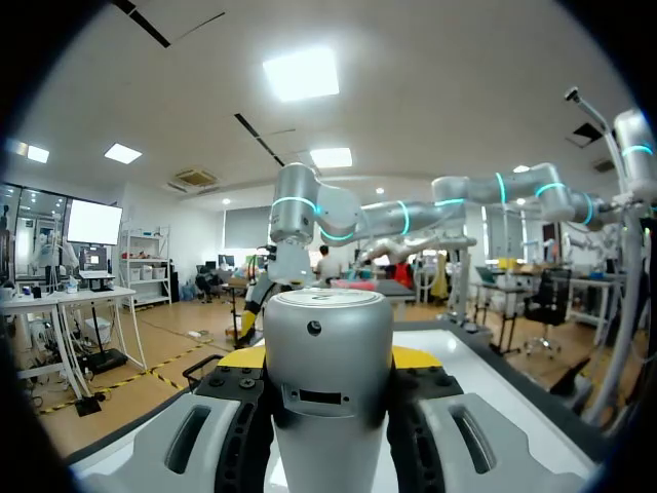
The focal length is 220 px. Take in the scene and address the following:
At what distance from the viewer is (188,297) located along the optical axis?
4.341 meters

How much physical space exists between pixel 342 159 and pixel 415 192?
7.013ft

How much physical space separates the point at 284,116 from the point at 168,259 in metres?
3.912

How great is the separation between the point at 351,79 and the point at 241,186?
3349mm

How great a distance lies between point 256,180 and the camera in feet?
13.401

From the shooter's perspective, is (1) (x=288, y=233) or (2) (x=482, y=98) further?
(2) (x=482, y=98)

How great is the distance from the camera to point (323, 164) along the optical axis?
345.1 cm

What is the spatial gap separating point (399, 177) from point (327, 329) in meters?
4.251

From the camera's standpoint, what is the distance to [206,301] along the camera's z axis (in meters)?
4.415

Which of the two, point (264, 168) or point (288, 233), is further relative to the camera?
point (264, 168)

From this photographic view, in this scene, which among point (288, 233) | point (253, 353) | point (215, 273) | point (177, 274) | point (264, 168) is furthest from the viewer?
point (215, 273)

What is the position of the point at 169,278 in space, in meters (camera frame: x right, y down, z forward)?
(-3.629, 0.542, 3.805)

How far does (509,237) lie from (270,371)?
5376 mm

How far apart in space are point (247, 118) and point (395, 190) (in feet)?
11.167

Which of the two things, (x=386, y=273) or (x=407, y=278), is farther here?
(x=386, y=273)

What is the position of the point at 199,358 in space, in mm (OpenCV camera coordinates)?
(-1362, 1063, 1719)

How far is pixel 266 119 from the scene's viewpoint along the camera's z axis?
2.129m

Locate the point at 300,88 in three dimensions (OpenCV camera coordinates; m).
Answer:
(-0.308, -1.521, 1.559)

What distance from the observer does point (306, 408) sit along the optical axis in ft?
0.220

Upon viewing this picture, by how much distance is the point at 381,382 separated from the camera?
0.072 metres

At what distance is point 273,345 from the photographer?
0.249ft

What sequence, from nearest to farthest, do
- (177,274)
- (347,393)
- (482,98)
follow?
(347,393) → (482,98) → (177,274)

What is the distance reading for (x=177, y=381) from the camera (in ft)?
3.994
